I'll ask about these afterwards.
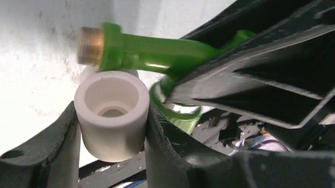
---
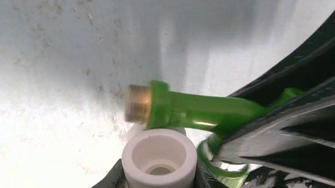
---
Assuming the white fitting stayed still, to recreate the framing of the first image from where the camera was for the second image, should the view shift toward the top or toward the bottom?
Toward the bottom
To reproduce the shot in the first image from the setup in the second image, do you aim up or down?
Down
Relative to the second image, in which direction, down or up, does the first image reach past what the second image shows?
Down
